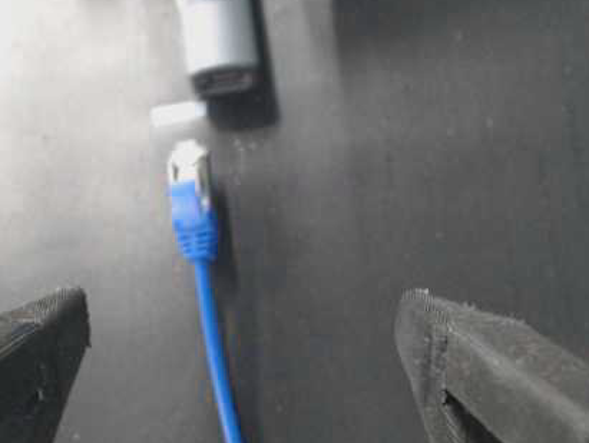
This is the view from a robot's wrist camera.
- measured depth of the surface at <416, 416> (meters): 0.267
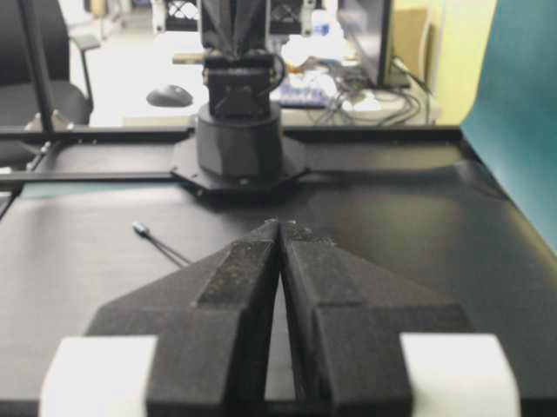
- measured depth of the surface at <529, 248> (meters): 0.623
